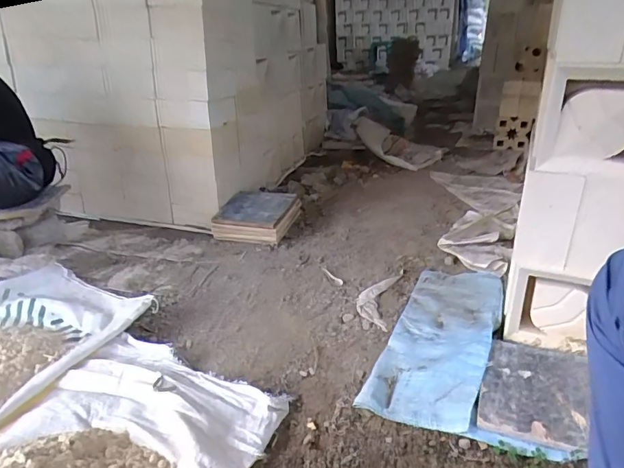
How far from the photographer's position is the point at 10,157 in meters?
1.301

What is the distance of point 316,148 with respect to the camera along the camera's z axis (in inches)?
108.80

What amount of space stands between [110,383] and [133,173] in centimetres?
86.1

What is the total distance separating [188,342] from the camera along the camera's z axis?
107.3 centimetres

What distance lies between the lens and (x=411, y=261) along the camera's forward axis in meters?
1.462

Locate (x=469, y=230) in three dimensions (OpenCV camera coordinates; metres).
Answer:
(0.592, -0.014, 1.655)

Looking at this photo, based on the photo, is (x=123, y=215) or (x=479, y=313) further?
(x=123, y=215)

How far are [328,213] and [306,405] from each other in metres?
1.094

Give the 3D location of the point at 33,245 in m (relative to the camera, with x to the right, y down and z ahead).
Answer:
(-0.911, 0.037, 1.533)

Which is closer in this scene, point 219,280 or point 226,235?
point 219,280

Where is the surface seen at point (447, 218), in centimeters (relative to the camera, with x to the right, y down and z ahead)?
(55.1, -6.3, 179.2)

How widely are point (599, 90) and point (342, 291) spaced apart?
0.782 m

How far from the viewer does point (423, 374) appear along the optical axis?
94.4 centimetres

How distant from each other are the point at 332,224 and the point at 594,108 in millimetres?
1077

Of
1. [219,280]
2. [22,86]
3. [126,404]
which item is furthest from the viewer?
[22,86]

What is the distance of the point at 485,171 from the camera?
8.125 ft

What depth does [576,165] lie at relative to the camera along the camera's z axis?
864mm

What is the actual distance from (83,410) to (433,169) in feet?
7.121

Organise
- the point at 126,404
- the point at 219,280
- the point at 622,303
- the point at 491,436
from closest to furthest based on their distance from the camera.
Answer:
the point at 622,303
the point at 491,436
the point at 126,404
the point at 219,280

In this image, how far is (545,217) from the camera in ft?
2.898

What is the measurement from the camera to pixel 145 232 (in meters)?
1.654

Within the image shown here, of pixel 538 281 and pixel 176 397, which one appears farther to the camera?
pixel 538 281

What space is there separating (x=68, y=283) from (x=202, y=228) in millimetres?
493
